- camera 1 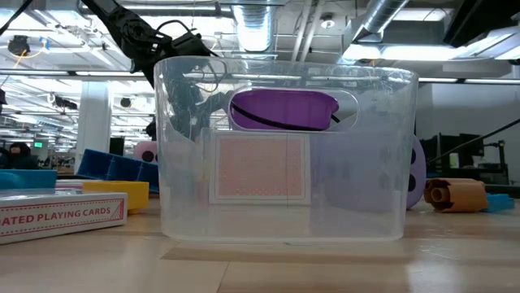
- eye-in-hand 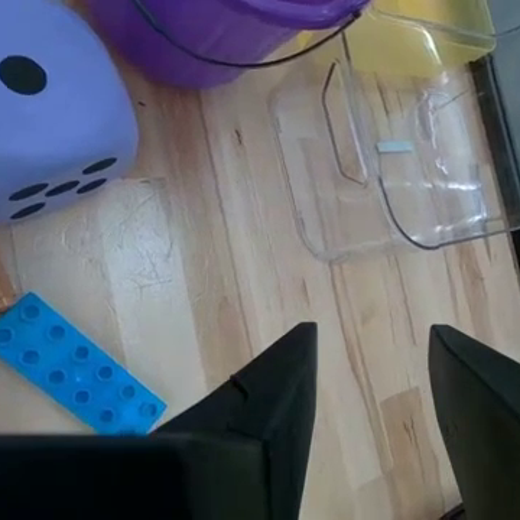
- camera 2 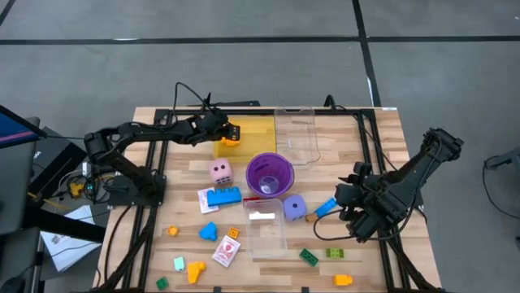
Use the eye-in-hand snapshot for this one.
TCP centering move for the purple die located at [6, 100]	14 cm left, 5 cm up
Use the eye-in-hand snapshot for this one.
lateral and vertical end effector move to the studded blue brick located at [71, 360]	15 cm left, 8 cm down
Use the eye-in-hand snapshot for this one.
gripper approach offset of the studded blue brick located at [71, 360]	12 cm
